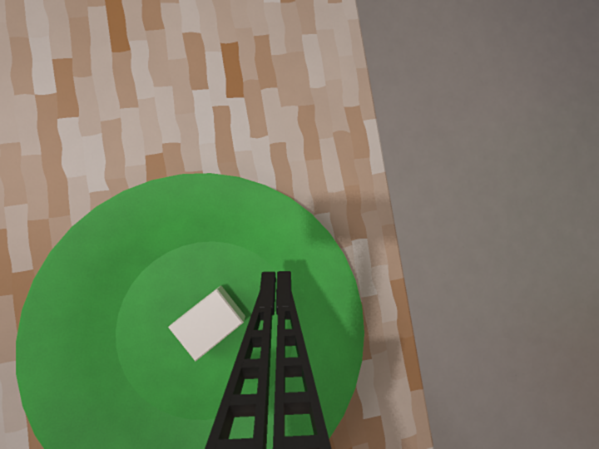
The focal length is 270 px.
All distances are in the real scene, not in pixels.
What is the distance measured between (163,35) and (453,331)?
1032 mm

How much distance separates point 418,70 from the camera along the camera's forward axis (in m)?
0.92

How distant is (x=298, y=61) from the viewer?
8.94 inches

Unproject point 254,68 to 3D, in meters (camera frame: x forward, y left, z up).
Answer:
(0.222, 0.038, 0.131)

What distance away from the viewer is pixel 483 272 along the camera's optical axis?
897 millimetres

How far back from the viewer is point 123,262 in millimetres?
191

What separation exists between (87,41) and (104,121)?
0.07 meters

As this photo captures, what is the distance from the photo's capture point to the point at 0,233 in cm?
19.0

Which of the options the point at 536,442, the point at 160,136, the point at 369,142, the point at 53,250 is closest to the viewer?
the point at 53,250

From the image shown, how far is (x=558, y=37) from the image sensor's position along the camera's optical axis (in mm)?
1000

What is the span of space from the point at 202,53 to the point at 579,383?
56.42 inches

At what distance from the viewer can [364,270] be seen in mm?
222

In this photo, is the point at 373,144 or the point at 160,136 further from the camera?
the point at 373,144

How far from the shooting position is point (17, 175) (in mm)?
194

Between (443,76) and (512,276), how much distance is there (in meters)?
0.74

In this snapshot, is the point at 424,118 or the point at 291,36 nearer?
the point at 291,36

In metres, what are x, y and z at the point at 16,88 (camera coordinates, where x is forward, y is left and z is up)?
(0.198, 0.212, 0.102)

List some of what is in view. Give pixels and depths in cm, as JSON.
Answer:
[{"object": "plate", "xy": [150, 276], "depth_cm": 19.7}, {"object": "block", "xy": [207, 323], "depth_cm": 18.3}]
